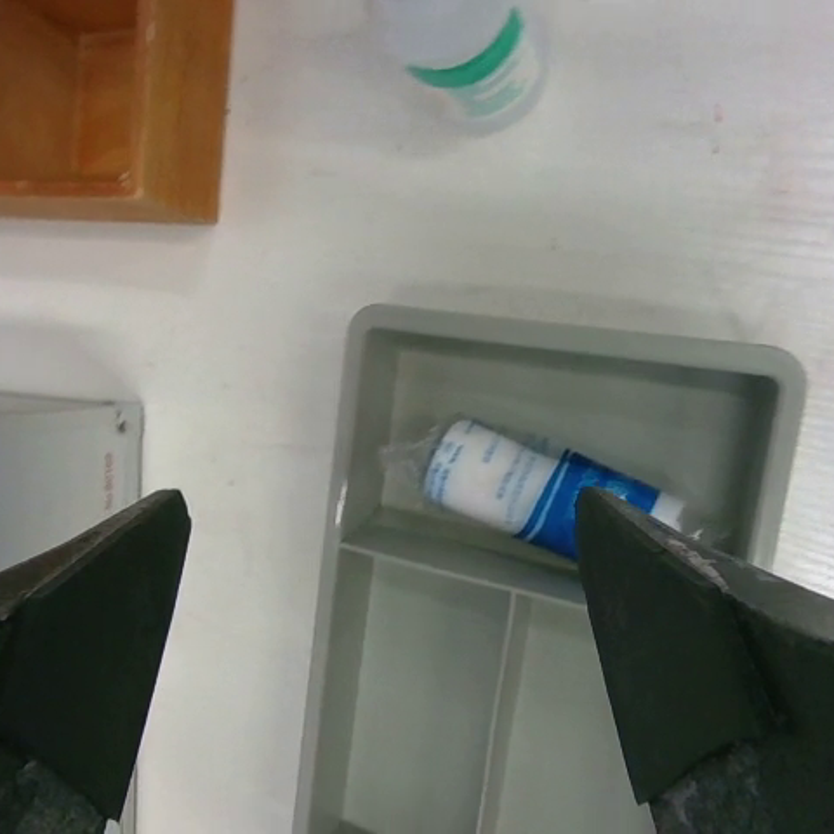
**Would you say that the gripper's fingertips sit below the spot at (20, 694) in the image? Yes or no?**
No.

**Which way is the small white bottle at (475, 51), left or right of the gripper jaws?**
Right.

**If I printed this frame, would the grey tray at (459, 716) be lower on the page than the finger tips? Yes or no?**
Yes.

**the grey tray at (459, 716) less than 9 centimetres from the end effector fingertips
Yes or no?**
No.

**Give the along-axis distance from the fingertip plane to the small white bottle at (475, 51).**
Approximately 12.3 centimetres.

